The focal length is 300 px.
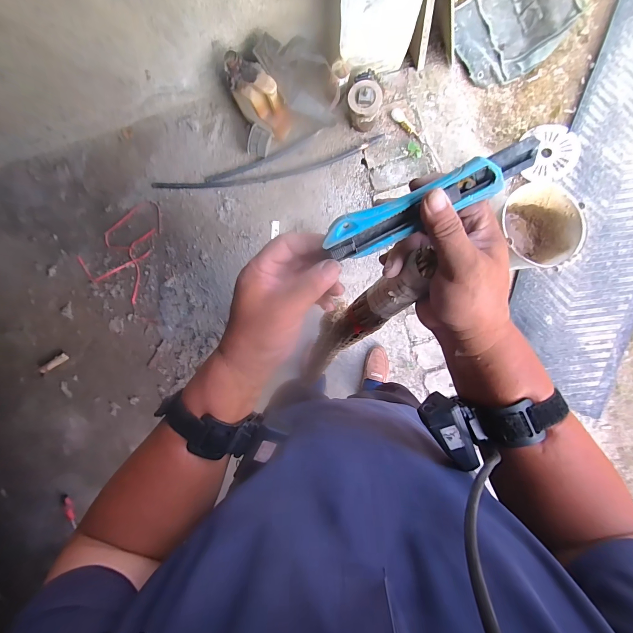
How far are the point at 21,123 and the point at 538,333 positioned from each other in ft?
6.912

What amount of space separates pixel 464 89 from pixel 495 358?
4.877 feet

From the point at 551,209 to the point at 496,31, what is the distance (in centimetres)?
78.1

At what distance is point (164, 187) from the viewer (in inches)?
49.43

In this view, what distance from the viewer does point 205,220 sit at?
1259 mm

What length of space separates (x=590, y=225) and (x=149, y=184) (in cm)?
182.3

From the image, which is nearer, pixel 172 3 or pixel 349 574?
pixel 349 574

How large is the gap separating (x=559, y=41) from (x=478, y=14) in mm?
331

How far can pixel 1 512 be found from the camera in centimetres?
134.5

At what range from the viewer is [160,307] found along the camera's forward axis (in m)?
1.275

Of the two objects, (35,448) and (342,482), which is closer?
(342,482)

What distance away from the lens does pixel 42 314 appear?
4.274 feet

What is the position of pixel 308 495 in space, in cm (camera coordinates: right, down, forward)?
(-0.6, 13.5, 22.8)

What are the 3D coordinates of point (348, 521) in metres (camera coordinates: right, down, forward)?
(0.022, 0.141, 0.208)

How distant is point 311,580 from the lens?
0.163 m

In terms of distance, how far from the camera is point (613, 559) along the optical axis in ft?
0.694

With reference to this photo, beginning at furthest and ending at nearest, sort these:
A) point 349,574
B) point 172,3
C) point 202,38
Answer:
point 202,38
point 172,3
point 349,574

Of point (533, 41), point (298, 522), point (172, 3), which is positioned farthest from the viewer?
point (533, 41)

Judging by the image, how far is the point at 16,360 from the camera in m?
1.278

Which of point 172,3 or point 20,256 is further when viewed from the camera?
point 20,256

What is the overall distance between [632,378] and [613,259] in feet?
1.601

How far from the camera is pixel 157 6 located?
84.4cm

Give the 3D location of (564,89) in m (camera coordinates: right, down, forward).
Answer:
(1.011, -0.927, 1.233)
